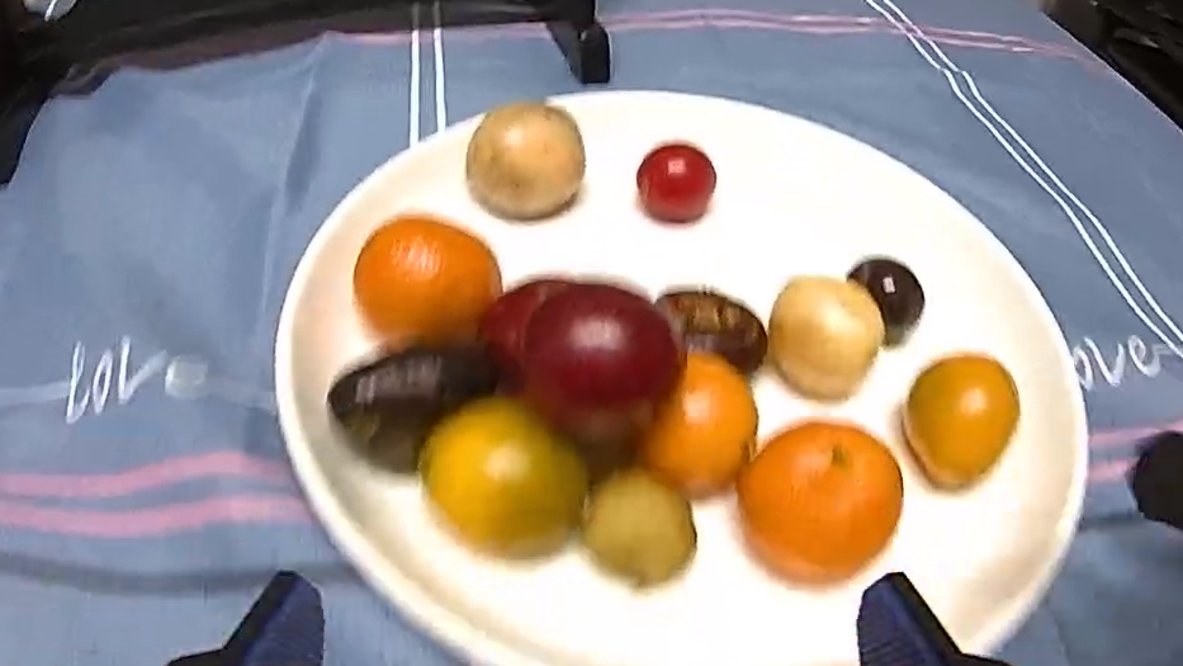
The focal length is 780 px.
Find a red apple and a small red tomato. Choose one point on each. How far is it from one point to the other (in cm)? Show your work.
Red apple: pixel (604, 357), depth ≈ 17.4 cm
Small red tomato: pixel (675, 179), depth ≈ 28.7 cm
Offset in the image plane ≈ 7.5 cm
Depth offset = 28.7 - 17.4 = 11.3 cm
Total distance = √(offset in the image plane² + depth offset²) = √(7.5² + 11.3²) = 13.6 cm
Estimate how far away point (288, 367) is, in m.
0.204
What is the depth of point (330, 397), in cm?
19.0
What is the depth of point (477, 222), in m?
0.287
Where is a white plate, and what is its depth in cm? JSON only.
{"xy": [724, 648], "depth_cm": 18.8}
